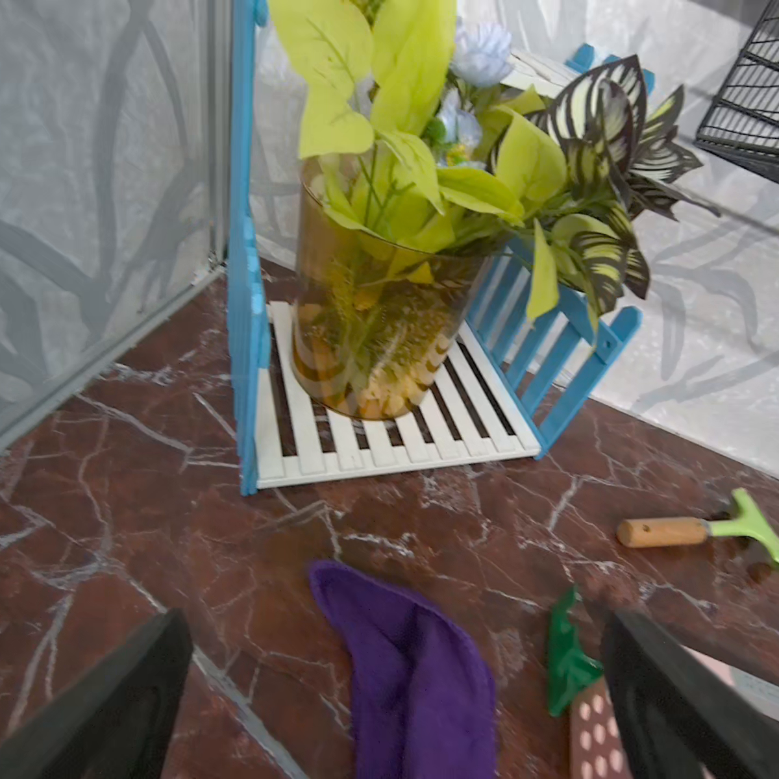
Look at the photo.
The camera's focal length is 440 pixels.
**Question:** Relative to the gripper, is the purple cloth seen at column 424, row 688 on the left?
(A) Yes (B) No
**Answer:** (B)

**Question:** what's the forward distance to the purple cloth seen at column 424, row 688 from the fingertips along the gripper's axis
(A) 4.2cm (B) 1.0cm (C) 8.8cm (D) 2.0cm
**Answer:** (C)

